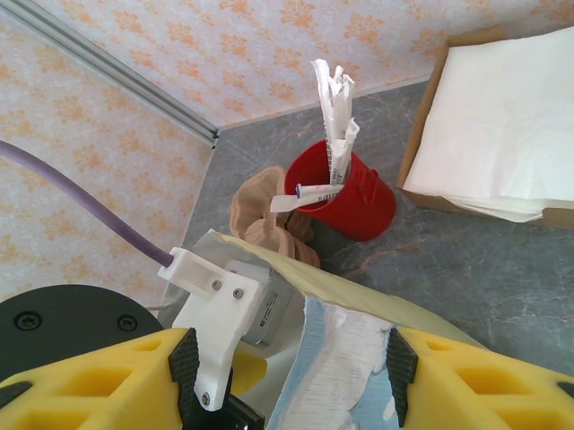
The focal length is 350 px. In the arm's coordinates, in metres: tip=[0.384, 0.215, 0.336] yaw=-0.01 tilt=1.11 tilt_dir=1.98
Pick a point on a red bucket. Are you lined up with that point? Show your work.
Red bucket: at (360, 212)
Going straight down, the gripper lands at: (518, 385)
Error right in the picture ≈ -0.103 m
Error up in the picture ≈ 0.185 m
Picture right, in the arm's axes = (cos(yaw), sin(yaw)) = (cos(-0.01), sin(-0.01)) = (1.000, -0.010)
Picture up, in the arm's axes = (-sin(yaw), cos(yaw)) = (0.010, 1.000)
Move = error right × picture right + error up × picture up = -0.103 × (1.000, -0.010) + 0.185 × (0.010, 1.000) = (-0.101, 0.186) m
New position = tip + move = (0.384, 0.215) + (-0.101, 0.186) = (0.283, 0.401) m
Distance to move = √((-0.101)² + 0.186²) = 0.212 m
Lined up (within 0.02 m)? 0.212 ≥ 0.02, so no
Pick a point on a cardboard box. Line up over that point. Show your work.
Cardboard box: at (560, 219)
Going straight down, the gripper lands at: (518, 385)
Error right in the picture ≈ 0.076 m
Error up in the picture ≈ 0.131 m
Picture right, in the arm's axes = (cos(yaw), sin(yaw)) = (cos(-0.01), sin(-0.01)) = (1.000, -0.010)
Picture up, in the arm's axes = (-sin(yaw), cos(yaw)) = (0.010, 1.000)
Move = error right × picture right + error up × picture up = 0.076 × (1.000, -0.010) + 0.131 × (0.010, 1.000) = (0.077, 0.130) m
New position = tip + move = (0.384, 0.215) + (0.077, 0.130) = (0.461, 0.345) m
Distance to move = √(0.077² + 0.130²) = 0.151 m
Lined up before the move (within 0.02 m)? 0.151 ≥ 0.02, so no
